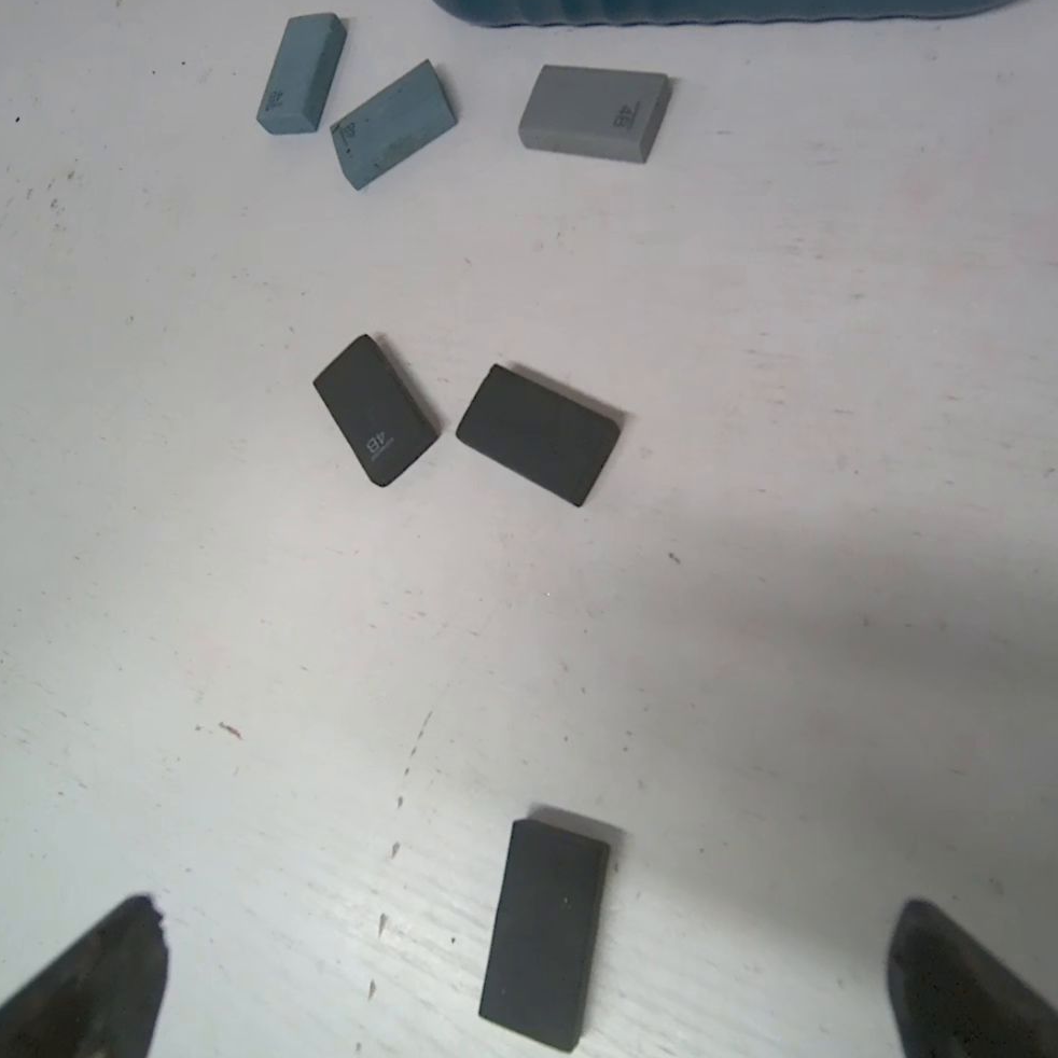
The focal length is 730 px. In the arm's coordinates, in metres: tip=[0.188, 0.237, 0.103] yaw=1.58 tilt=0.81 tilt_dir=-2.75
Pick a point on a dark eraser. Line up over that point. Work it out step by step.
Dark eraser: pixel (539, 970)
Going straight down, the gripper lands at: (659, 848)
Gap right in the image: about -0.029 m
Gap up in the image: about -0.027 m
Image right, in the arm's axes = (cos(yaw), sin(yaw)) = (cos(1.58), sin(1.58)) = (-0.009, 1.000)
Image up, in the arm's axes = (-sin(yaw), cos(yaw)) = (-1.000, -0.009)
Move = gap right * image right + gap up * image up = -0.029 * (-0.009, 1.000) + (-0.027) * (-1.000, -0.009) = (0.027, -0.029) m
Target = tip + move = (0.188, 0.237) + (0.027, -0.029) = (0.215, 0.208) m
Distance to move = sqrt(0.027^2 + (-0.029)^2) = 0.040 m
Lined up already (within 0.02 m)? 0.040 >= 0.02, so no
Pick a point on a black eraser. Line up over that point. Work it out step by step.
Black eraser: pixel (388, 431)
Going straight down, the gripper lands at: (659, 848)
Gap right in the image: about -0.079 m
Gap up in the image: about 0.113 m
Image right, in the arm's axes = (cos(yaw), sin(yaw)) = (cos(1.58), sin(1.58)) = (-0.009, 1.000)
Image up, in the arm's axes = (-sin(yaw), cos(yaw)) = (-1.000, -0.009)
Move = gap right * image right + gap up * image up = -0.079 * (-0.009, 1.000) + 0.113 * (-1.000, -0.009) = (-0.112, -0.080) m
Target = tip + move = (0.188, 0.237) + (-0.112, -0.080) = (0.076, 0.157) m
Distance to move = sqrt((-0.112)^2 + (-0.080)^2) = 0.138 m
Lined up already (within 0.02 m)? 0.138 >= 0.02, so no
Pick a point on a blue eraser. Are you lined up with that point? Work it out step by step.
Blue eraser: pixel (308, 54)
Going straight down, the gripper lands at: (659, 848)
Gap right in the image: about -0.125 m
Gap up in the image: about 0.269 m
Image right, in the arm's axes = (cos(yaw), sin(yaw)) = (cos(1.58), sin(1.58)) = (-0.009, 1.000)
Image up, in the arm's axes = (-sin(yaw), cos(yaw)) = (-1.000, -0.009)
Move = gap right * image right + gap up * image up = -0.125 * (-0.009, 1.000) + 0.269 * (-1.000, -0.009) = (-0.268, -0.127) m
Target = tip + move = (0.188, 0.237) + (-0.268, -0.127) = (-0.080, 0.110) m
Distance to move = sqrt((-0.268)^2 + (-0.127)^2) = 0.297 m
Lined up (within 0.02 m)? 0.297 >= 0.02, so no
